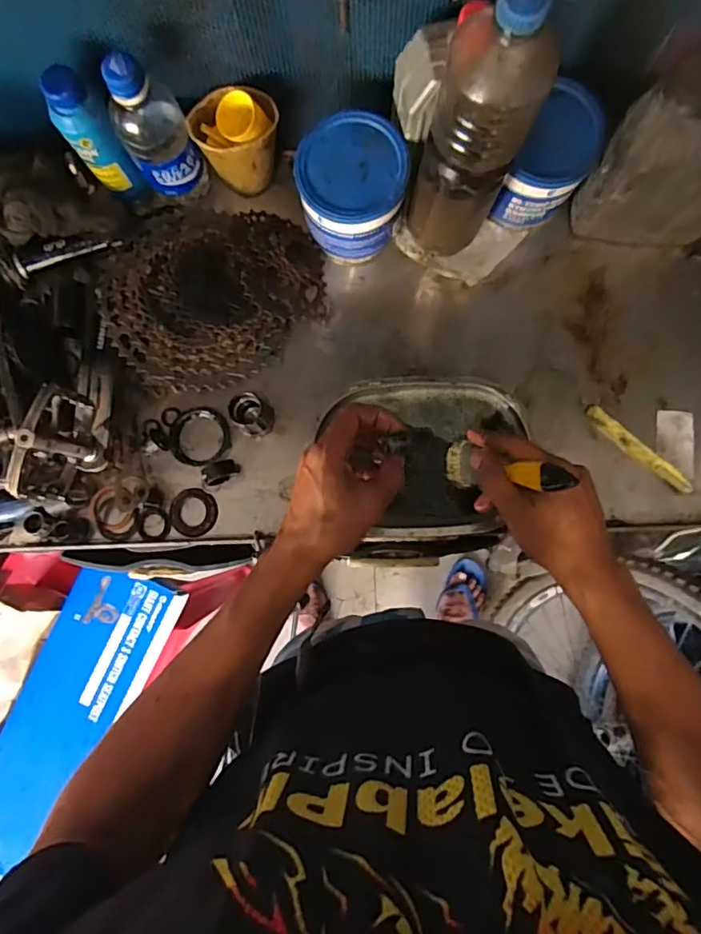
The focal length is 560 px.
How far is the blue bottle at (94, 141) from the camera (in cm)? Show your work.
Edge pixels: (45, 70), (141, 199)
True size ~ 15.3 cm
Size in the image = sqrt((141 - 45)**2 + (199 - 70)**2) = 161 px
Depth = focal length * true size / size in the image = 560 * 15.3 / 161 = 53.2 cm
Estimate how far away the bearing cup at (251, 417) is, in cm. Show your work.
Edge pixels: (228, 414), (275, 414)
True size ~ 4.6 cm
Size in the image = 275 - 228 = 47 px
Depth = focal length * true size / size in the image = 560 * 4.6 / 47 = 54.8 cm
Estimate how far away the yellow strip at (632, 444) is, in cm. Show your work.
Edge pixels: (585, 409), (690, 493)
True size ~ 13.4 cm
Size in the image = sqrt((690 - 585)**2 + (493 - 409)**2) = 134 px
Depth = focal length * true size / size in the image = 560 * 13.4 / 134 = 56.0 cm
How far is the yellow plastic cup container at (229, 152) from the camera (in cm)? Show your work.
Edge pixels: (242, 87), (243, 195)
True size ~ 10.7 cm
Size in the image = sqrt((243 - 242)**2 + (195 - 87)**2) = 108 px
Depth = focal length * true size / size in the image = 560 * 10.7 / 108 = 55.5 cm
